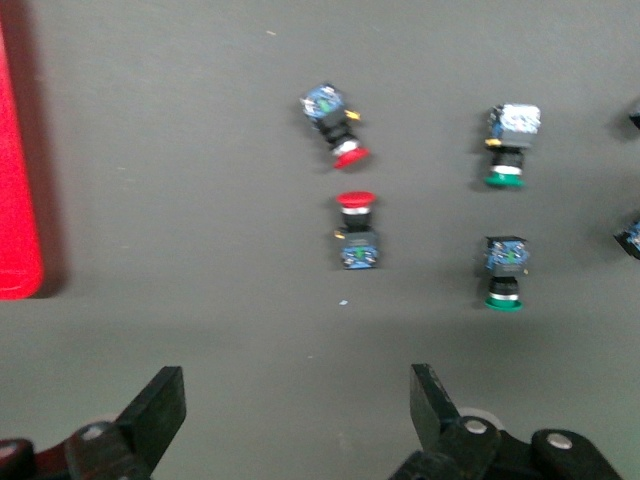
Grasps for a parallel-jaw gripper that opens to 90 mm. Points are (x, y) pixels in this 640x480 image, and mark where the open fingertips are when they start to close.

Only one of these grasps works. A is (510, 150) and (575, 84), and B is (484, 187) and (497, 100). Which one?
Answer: B

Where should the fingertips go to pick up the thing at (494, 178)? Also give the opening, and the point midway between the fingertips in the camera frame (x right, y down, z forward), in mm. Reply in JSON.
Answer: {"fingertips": [[486, 187], [518, 100]], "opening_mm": 90, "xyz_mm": [183, -102, 394]}

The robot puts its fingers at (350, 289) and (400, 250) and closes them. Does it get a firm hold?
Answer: No

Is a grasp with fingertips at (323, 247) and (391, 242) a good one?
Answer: Yes

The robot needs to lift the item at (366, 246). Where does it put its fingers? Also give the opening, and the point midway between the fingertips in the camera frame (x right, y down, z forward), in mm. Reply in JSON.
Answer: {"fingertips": [[327, 231], [381, 227]], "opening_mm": 59, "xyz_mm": [34, -16, 416]}

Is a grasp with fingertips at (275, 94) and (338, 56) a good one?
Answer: No

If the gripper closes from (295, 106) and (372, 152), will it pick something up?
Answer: Yes

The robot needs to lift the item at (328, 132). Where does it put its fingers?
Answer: [[310, 140], [364, 109]]

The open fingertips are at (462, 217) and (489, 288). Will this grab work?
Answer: No

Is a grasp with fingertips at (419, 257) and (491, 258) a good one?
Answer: No

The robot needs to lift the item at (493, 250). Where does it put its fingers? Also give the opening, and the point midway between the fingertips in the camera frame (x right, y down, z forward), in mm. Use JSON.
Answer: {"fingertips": [[489, 278], [517, 228]], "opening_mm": 62, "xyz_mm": [197, 10, 422]}

